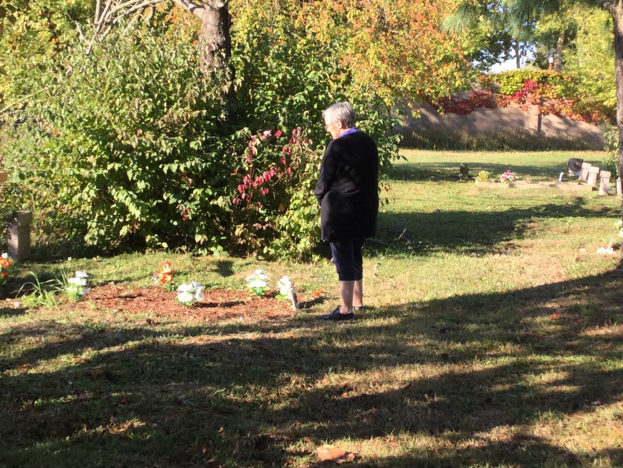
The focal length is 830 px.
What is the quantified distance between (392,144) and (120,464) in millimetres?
6936

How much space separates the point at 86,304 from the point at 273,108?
143 inches

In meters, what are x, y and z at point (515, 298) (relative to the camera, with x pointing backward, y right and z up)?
(-7.97, 1.96, -0.62)

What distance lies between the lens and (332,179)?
686cm

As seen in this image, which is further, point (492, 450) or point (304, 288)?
point (304, 288)

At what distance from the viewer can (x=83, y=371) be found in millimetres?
5506

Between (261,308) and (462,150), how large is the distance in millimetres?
29474

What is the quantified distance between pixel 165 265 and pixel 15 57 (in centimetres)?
435

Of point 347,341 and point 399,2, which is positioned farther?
point 399,2

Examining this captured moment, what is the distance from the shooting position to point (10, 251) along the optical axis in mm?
9759

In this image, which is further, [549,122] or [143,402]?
[549,122]

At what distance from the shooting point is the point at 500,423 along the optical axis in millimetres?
4812

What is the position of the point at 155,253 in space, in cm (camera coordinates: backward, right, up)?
(-1007, -185, -22)

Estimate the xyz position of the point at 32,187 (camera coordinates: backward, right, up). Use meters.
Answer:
(-10.10, -3.32, 0.56)

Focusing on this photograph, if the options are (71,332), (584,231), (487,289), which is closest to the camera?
(71,332)

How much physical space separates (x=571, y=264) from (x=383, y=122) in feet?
9.28

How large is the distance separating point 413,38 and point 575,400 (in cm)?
1139

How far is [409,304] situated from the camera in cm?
767

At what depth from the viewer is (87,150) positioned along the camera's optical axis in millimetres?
9297

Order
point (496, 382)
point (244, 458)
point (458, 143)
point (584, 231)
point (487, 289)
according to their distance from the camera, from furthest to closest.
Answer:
1. point (458, 143)
2. point (584, 231)
3. point (487, 289)
4. point (496, 382)
5. point (244, 458)

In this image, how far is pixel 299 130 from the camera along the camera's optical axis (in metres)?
9.70

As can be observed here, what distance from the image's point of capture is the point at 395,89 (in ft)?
56.3

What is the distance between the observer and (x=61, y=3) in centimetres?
1402
